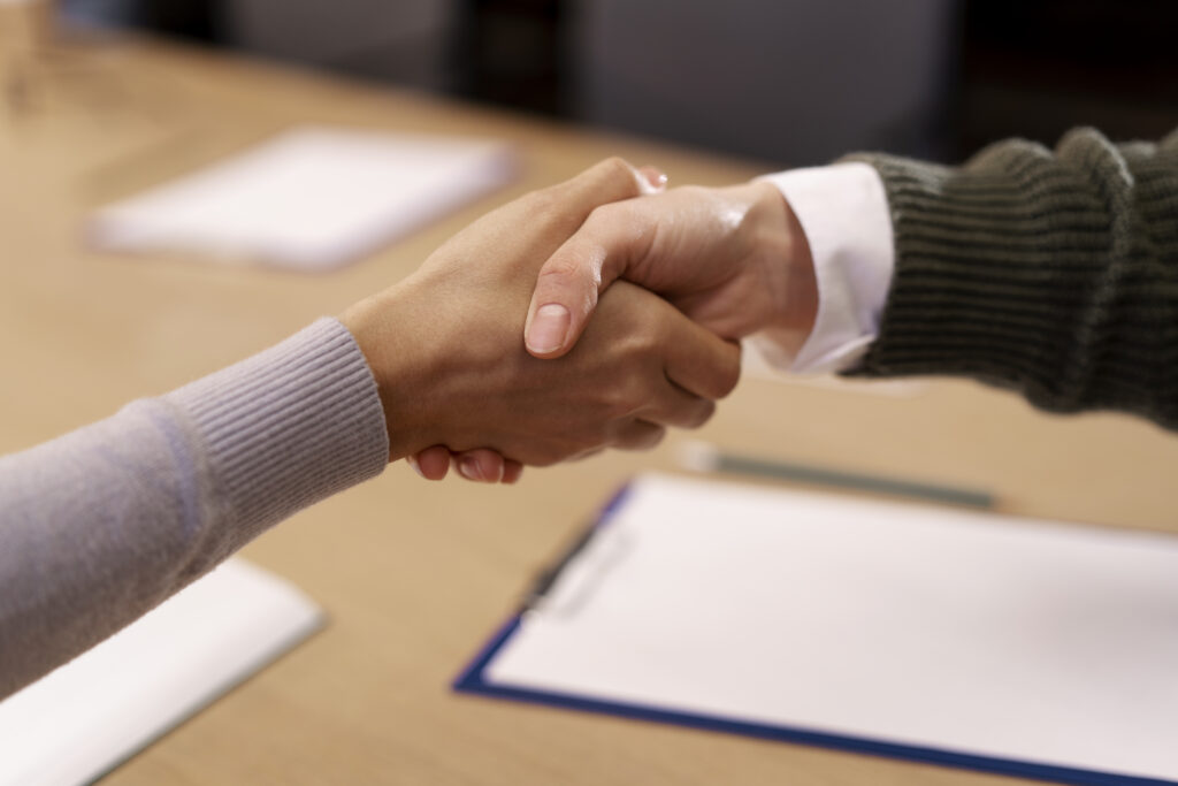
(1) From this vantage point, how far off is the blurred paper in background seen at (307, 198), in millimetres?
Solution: Depth: 1176 millimetres.
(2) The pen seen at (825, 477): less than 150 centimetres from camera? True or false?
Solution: True
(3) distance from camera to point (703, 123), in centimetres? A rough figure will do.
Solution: Point (703, 123) sits about 143 centimetres away.
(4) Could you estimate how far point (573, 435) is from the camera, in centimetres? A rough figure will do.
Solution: That's 75 centimetres.
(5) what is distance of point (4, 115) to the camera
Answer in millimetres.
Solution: Its depth is about 1419 millimetres.
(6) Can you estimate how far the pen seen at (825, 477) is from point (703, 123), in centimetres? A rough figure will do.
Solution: They're about 66 centimetres apart.
